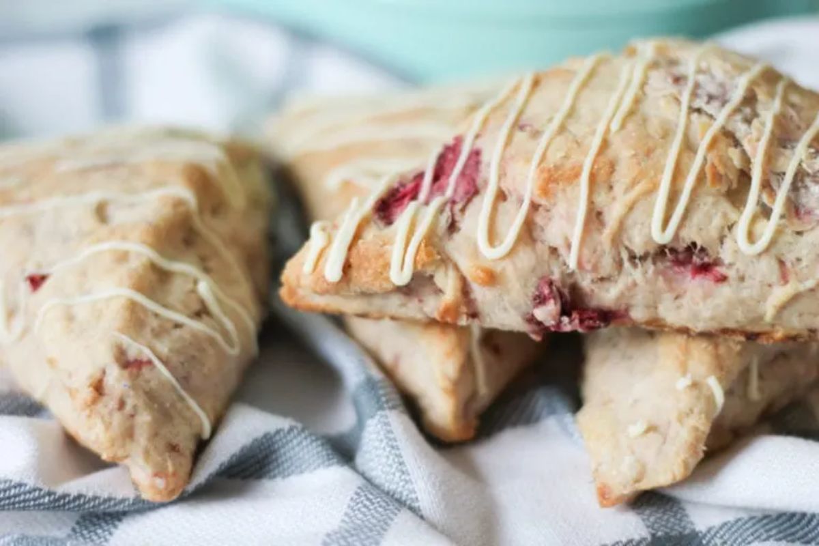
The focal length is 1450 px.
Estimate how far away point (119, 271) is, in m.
0.258
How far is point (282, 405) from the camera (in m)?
0.274
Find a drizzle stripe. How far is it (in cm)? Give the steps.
Pixel: (591, 163)
Opposite edges: (570, 267), (626, 65)
Span in pixels = √((626 − 570)² + (267 − 65)²) = 210 px
Physical span ≈ 3.5 cm
Depth = focal length × physical span ÷ span in pixels = 1450 × 3.5 ÷ 210 = 24.2 cm
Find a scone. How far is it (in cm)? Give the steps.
Pixel: (349, 173)
Opposite edges: (345, 99), (472, 435)
Span in pixels = √((472 − 345)² + (435 − 99)²) = 359 px
Physical span ≈ 7.3 cm
Depth = focal length × physical span ÷ span in pixels = 1450 × 7.3 ÷ 359 = 29.5 cm
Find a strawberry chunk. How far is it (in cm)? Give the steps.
Pixel: (437, 185)
Opposite edges: (374, 214), (480, 160)
Span in pixels = √((480 − 374)² + (214 − 160)²) = 119 px
Physical span ≈ 2.1 cm
Depth = focal length × physical span ÷ span in pixels = 1450 × 2.1 ÷ 119 = 25.6 cm
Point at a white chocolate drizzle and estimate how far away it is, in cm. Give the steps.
Pixel: (173, 267)
Opposite edges: (86, 247), (251, 316)
Span in pixels = √((251 − 86)² + (316 − 247)²) = 179 px
Physical span ≈ 3.3 cm
Depth = focal length × physical span ÷ span in pixels = 1450 × 3.3 ÷ 179 = 26.7 cm
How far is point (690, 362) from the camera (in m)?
0.247
